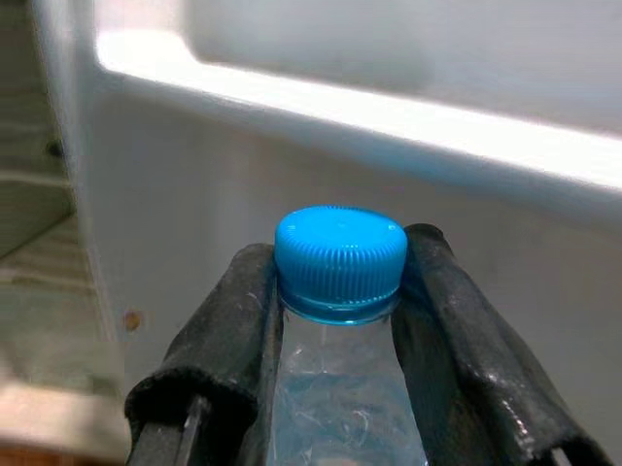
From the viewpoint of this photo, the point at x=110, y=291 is 0.21 m away.
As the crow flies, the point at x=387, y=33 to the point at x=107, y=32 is 0.10 m.
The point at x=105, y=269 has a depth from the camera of 0.20 m.
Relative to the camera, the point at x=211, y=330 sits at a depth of 0.06 m.
